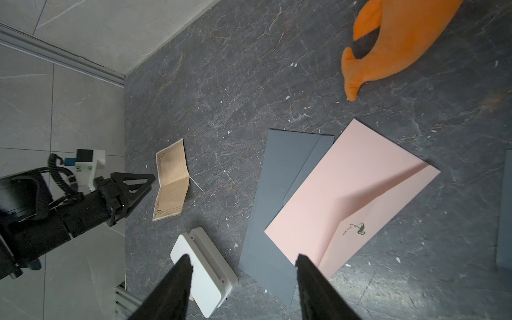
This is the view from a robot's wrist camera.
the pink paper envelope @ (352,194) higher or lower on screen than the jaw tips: Higher
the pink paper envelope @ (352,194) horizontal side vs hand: Right
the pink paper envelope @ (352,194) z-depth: 0.253 m
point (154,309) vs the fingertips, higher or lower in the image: Lower
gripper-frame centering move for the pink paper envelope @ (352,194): 0.148 m right and 0.066 m down
